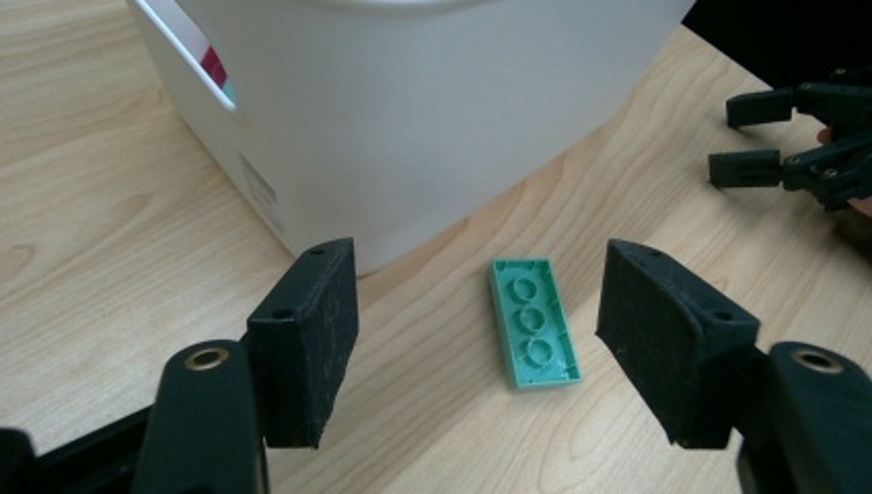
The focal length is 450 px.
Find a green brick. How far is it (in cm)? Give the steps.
Location: (533, 322)
Edge pixels: (498, 329), (565, 315)
Apparent size = sqrt((565 - 498)^2 + (329 - 315)^2) = 68 px
Real size ≈ 3.5 cm
Depth = focal length * real size / apparent size = 450 * 3.5 / 68 = 23.2 cm
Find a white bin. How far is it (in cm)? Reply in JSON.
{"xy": [412, 114], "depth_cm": 12.4}
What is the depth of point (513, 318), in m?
0.218
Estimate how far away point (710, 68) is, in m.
0.389
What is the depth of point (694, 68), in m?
0.383
